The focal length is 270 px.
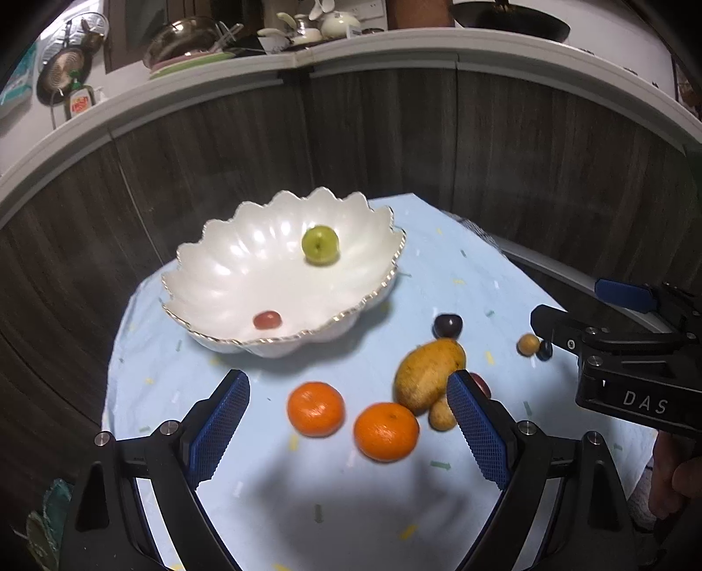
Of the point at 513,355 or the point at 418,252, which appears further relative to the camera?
the point at 418,252

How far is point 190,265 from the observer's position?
311 mm

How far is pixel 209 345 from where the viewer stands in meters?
0.205

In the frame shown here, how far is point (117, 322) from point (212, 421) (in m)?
0.528

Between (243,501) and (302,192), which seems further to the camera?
(302,192)

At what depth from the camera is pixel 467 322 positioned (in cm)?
26.3

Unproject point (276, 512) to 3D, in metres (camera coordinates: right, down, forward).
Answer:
(-0.053, 0.160, 0.150)

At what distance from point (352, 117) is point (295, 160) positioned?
193 millimetres

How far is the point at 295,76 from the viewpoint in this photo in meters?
0.475

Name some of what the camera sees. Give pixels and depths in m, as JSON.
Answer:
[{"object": "white scalloped bowl", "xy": [246, 264], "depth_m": 0.367}]

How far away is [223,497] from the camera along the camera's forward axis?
0.155m

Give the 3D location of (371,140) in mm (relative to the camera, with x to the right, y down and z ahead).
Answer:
(51, -333, 499)

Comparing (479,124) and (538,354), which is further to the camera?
(479,124)

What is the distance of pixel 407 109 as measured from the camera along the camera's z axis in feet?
1.329

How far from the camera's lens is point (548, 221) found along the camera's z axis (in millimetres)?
362

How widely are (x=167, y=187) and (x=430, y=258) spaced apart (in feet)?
1.571

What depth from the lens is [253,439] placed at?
19.6 centimetres
